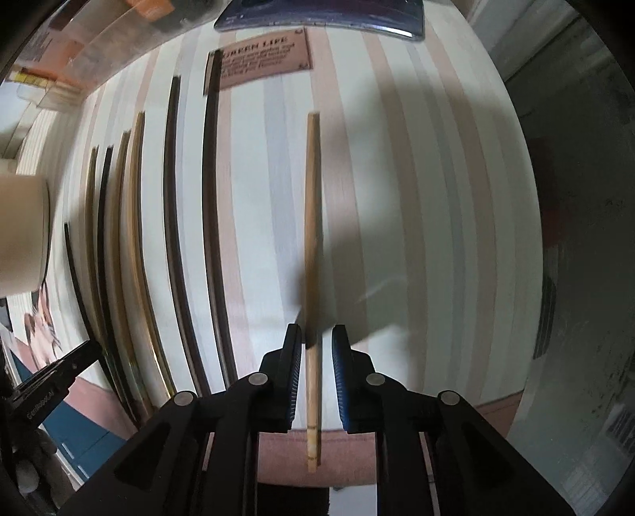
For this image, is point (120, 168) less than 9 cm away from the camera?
No
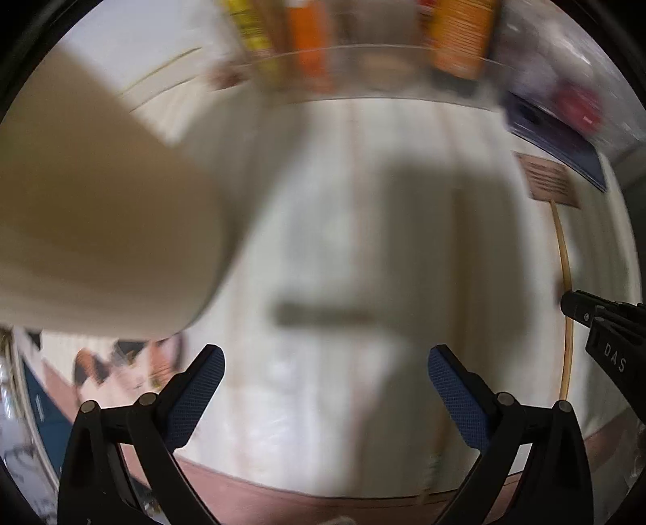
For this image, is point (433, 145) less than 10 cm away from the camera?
No
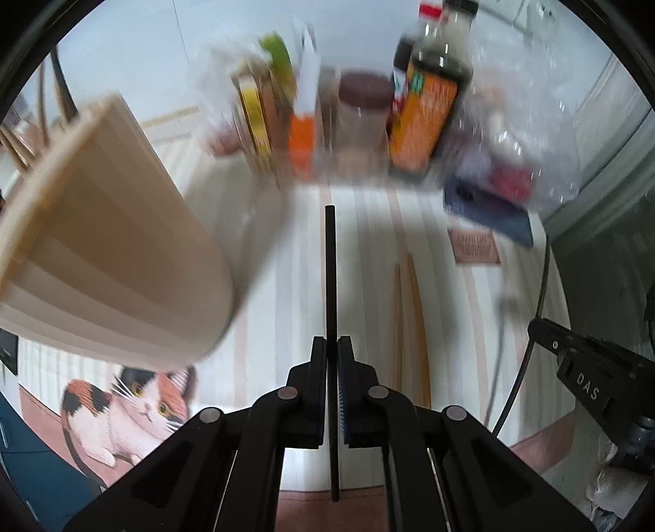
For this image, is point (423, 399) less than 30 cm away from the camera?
Yes
